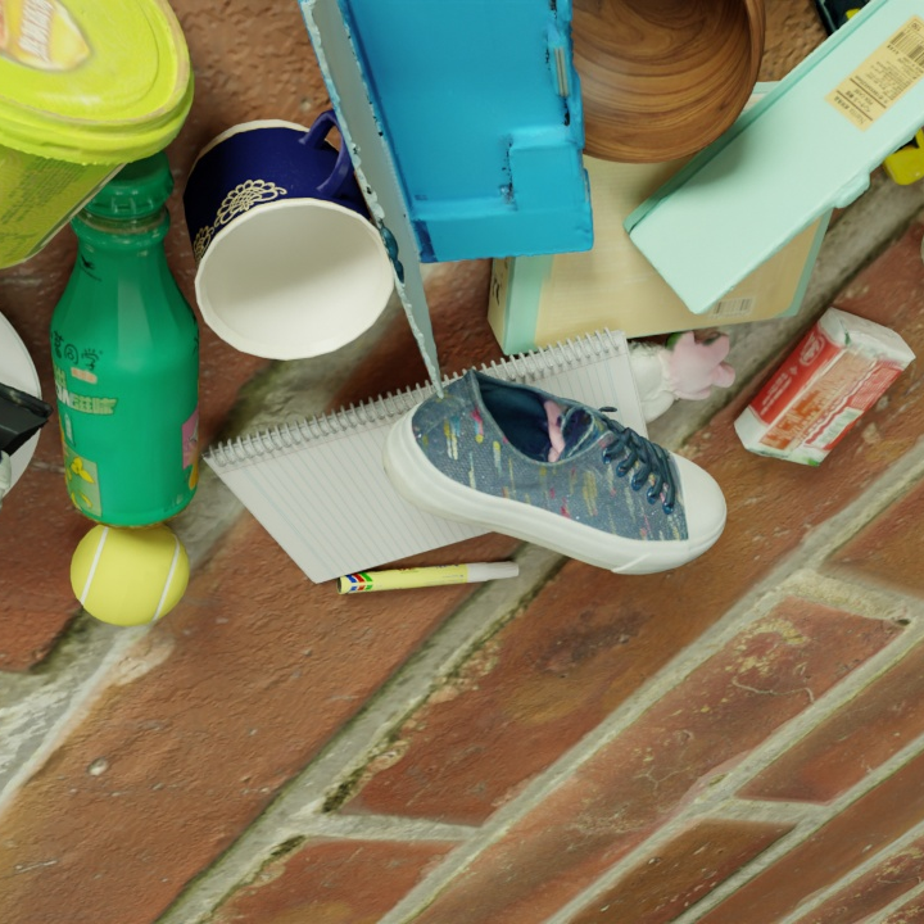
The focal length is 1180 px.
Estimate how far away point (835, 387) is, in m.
0.807
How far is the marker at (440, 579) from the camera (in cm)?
84.1
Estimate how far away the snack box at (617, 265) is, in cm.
65.5
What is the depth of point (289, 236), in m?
0.497
